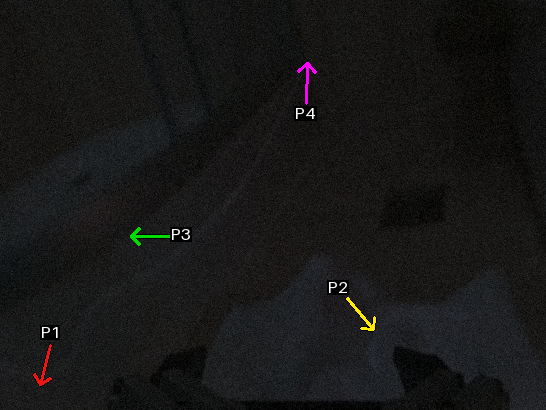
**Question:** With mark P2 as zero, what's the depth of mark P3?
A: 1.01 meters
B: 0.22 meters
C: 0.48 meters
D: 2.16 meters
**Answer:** B

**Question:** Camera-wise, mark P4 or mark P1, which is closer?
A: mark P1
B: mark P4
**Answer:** A

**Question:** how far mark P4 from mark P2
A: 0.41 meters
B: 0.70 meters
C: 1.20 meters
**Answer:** B

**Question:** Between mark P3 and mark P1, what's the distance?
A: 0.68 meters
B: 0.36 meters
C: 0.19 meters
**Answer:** C

